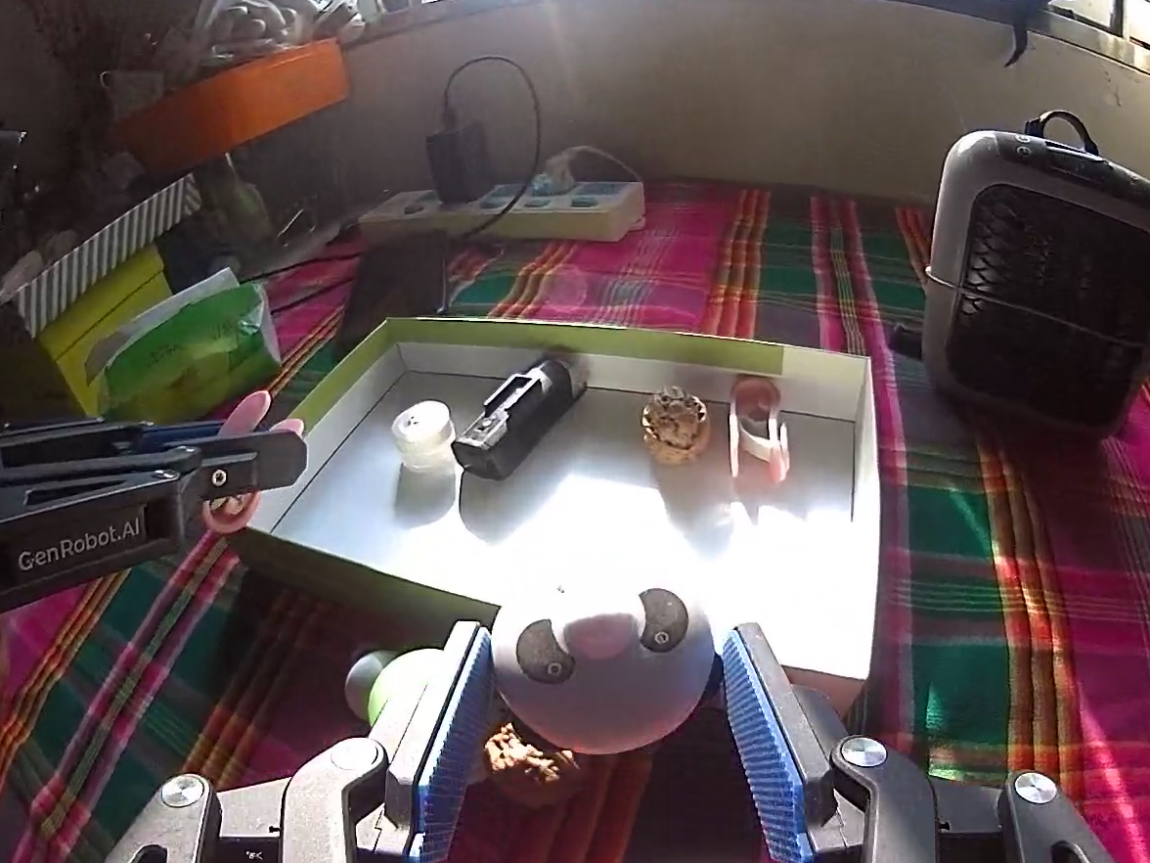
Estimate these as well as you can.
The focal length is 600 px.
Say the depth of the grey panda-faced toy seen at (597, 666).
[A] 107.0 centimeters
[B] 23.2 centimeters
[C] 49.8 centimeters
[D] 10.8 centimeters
[D] 10.8 centimeters

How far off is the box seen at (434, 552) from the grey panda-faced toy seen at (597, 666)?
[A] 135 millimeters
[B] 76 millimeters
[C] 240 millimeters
[A] 135 millimeters

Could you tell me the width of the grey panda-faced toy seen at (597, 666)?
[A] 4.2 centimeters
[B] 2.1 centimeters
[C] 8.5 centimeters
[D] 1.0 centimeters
[A] 4.2 centimeters

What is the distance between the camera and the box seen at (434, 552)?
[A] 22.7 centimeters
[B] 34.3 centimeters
[A] 22.7 centimeters

